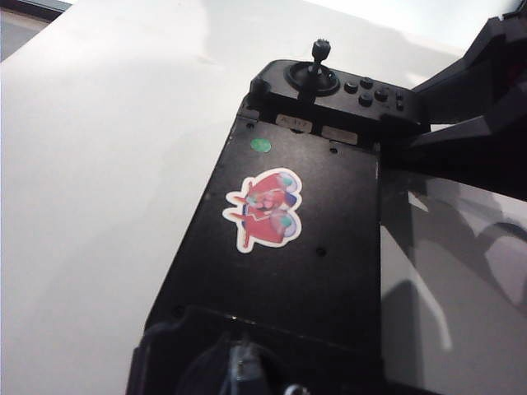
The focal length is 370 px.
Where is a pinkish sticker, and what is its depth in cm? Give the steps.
Pixel: (264, 216)
Edge pixels: (225, 218), (300, 203)
Apparent size = √((300 − 225)² + (218 − 203)²) = 76 px
True size ≈ 3.5 cm
Depth = focal length × true size / apparent size = 370 × 3.5 / 76 = 17.0 cm
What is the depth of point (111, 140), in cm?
20.8
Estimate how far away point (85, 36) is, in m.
0.265
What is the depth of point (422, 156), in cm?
20.3
